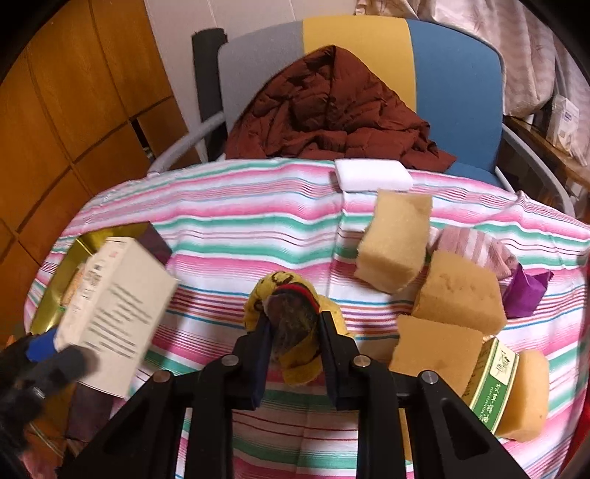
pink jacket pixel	pink jacket not found
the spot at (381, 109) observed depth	48.8 centimetres
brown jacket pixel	(332, 111)
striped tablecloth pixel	(236, 228)
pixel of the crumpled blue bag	no crumpled blue bag visible
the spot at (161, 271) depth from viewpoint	14.4 centimetres
